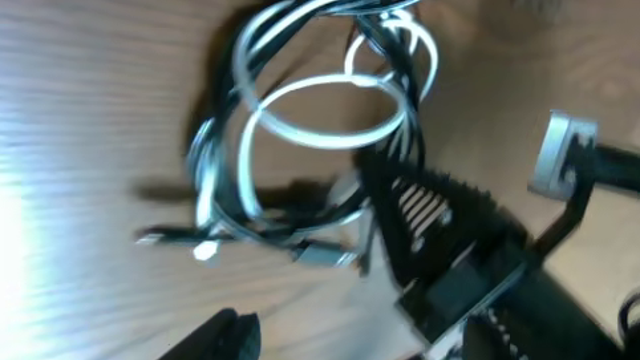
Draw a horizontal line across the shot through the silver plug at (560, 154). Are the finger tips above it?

no

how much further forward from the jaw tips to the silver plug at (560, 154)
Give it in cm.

11.9 cm

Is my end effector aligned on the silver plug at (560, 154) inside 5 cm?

no

